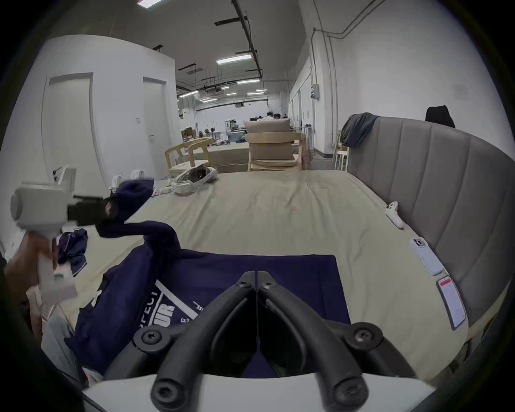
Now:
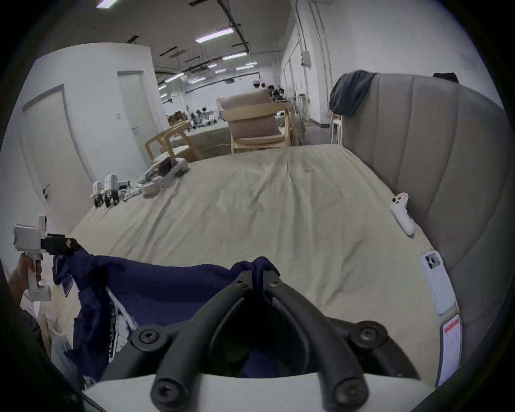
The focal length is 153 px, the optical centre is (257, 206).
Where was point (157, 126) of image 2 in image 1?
[171, 138]
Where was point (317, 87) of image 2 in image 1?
[324, 119]
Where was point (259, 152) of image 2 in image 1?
[281, 172]
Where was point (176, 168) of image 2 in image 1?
[209, 175]
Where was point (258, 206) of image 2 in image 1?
[292, 207]
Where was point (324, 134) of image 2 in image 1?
[327, 163]
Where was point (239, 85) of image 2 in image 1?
[248, 110]
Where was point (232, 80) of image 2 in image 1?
[242, 104]
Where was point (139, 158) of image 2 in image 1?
[151, 165]
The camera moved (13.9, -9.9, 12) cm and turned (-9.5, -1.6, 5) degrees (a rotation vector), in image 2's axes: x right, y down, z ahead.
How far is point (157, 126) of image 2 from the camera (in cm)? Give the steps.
Match in image 1: (171, 138)
Lens distortion: too large to triangulate
Depth by eye ≈ 270.2 cm
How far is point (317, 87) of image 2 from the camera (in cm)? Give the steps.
Match in image 1: (324, 119)
Lens distortion: too large to triangulate
Depth by eye ≈ 237.8 cm
